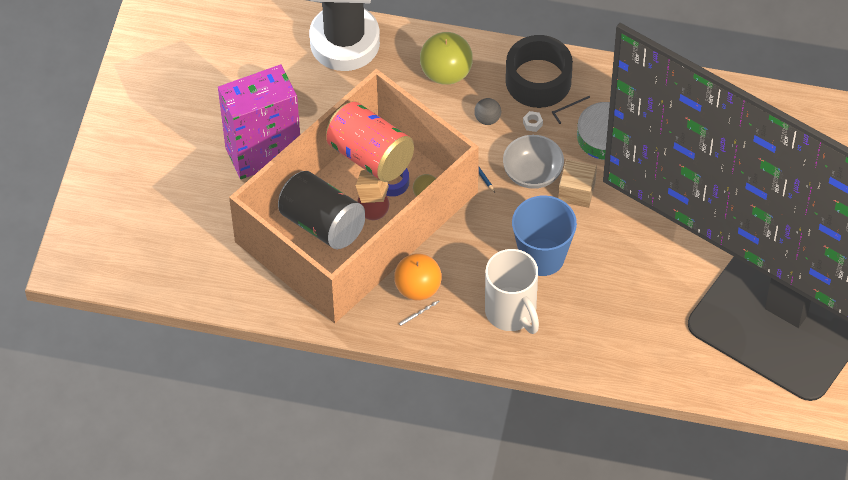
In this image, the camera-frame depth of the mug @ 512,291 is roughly 13 ft.
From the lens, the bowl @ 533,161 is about 13 ft away.
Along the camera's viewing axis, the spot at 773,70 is 16 ft out.
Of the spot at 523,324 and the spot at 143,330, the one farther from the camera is the spot at 143,330.
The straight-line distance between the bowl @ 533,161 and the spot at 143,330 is 3 ft.
